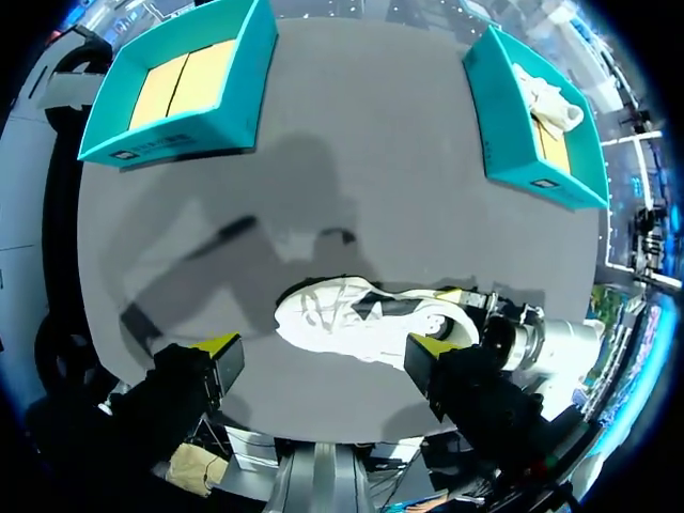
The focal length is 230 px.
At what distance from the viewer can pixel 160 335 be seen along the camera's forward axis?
36.1cm

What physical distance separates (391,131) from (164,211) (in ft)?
1.408

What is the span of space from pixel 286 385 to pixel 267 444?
61.5 cm

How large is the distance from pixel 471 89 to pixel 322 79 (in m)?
0.307

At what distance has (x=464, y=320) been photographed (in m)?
0.264

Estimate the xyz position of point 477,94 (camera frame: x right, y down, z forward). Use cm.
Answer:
(28.3, -32.0, 29.4)

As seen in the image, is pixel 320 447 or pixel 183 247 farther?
pixel 320 447

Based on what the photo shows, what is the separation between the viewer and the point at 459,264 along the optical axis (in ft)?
1.151

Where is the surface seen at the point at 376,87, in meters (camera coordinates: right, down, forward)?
(0.074, -0.295, 0.310)

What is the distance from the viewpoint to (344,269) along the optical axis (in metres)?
0.349

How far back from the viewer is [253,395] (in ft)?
1.246

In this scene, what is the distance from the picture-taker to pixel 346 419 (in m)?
0.390

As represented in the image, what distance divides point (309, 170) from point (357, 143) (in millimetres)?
88

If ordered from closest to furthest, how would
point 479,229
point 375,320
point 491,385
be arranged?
point 491,385 < point 375,320 < point 479,229

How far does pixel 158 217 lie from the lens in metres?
0.331

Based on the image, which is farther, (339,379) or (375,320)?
(339,379)

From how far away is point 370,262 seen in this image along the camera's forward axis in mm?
348

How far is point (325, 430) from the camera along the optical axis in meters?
0.394

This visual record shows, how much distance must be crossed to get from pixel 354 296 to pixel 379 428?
1.160 feet

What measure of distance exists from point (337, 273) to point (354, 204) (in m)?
0.108

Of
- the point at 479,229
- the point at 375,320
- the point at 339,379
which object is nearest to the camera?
the point at 375,320

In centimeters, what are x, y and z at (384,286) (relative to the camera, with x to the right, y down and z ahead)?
(7.9, 4.9, 35.3)

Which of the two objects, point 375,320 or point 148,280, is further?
point 148,280
